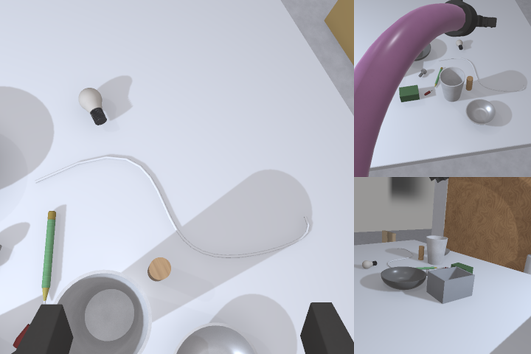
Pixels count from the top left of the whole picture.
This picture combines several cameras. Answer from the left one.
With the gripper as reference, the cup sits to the left.
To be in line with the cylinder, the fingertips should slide 0.029 m to the left.
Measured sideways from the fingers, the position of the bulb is 0.122 m to the left.
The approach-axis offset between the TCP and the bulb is 0.362 m.
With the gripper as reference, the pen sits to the left.
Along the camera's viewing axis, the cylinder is 0.368 m out.
